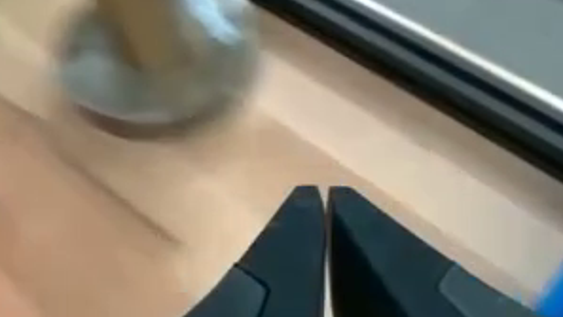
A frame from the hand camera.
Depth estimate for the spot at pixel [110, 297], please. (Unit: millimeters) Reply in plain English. Roughly 258 millimetres from the viewpoint.
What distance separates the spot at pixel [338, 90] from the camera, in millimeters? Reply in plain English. It's about 307 millimetres away.
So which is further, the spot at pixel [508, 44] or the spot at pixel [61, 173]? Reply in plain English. The spot at pixel [508, 44] is further.
